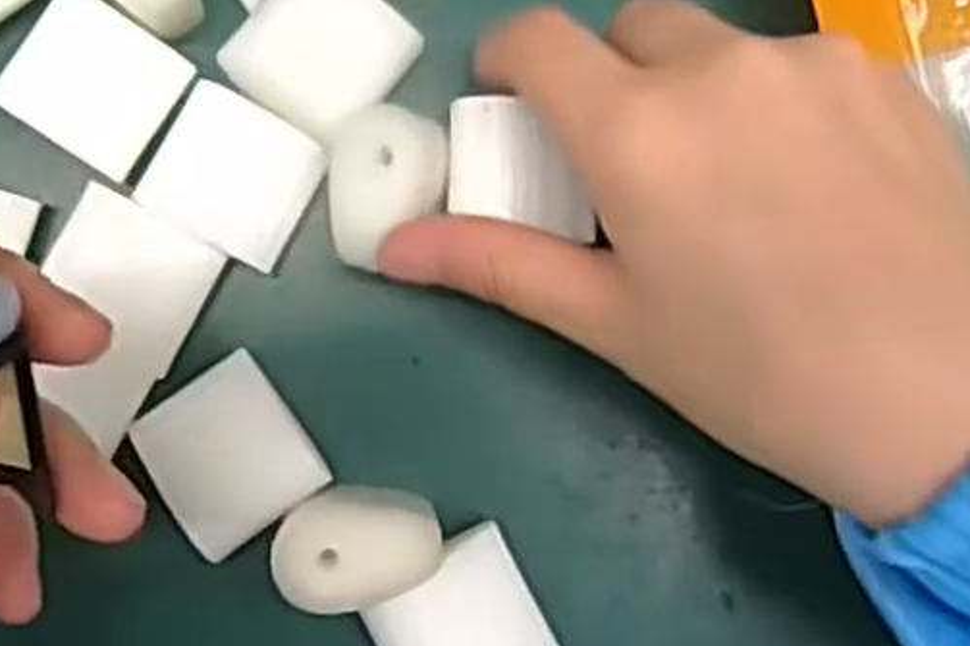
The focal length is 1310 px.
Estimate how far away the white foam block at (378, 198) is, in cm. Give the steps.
Edge pixels: (375, 104), (375, 272)
True span ≈ 3.8 cm
Span in the image = 272 - 104 = 168 px
Distance from the camera = focal length · true span / span in the image = 1310 · 3.8 / 168 = 29.6 cm
